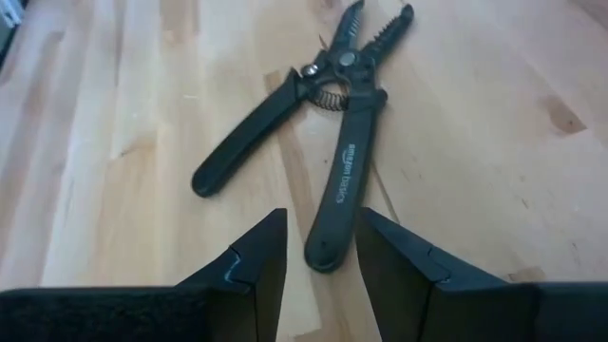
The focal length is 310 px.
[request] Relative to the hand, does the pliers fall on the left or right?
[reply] right
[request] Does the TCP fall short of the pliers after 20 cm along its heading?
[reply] no
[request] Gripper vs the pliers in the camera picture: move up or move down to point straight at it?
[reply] up
